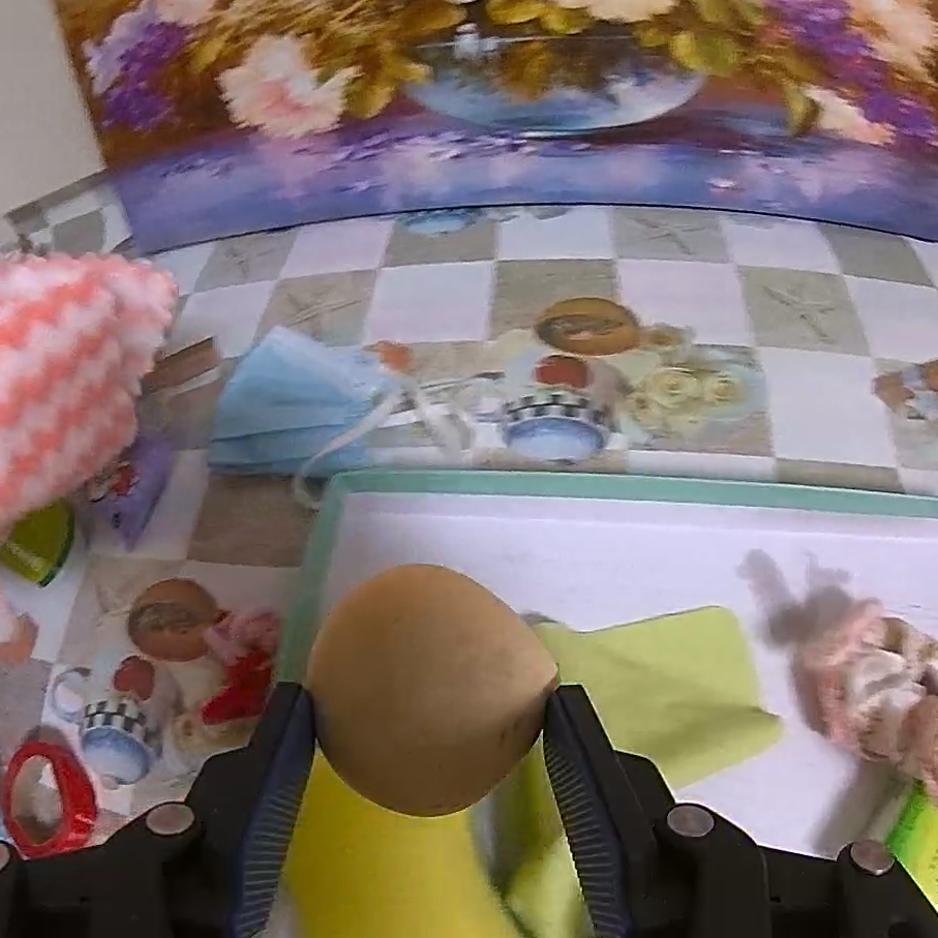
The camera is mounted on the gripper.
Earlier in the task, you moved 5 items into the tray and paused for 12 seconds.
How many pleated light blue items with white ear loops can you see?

There is one.

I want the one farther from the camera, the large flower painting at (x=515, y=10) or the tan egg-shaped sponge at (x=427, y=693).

the large flower painting

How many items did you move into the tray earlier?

You moved 5 items into the tray.

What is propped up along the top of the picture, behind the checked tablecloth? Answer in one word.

Painting

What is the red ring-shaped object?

A roll of red tape

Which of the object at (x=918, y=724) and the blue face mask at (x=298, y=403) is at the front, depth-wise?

the object at (x=918, y=724)

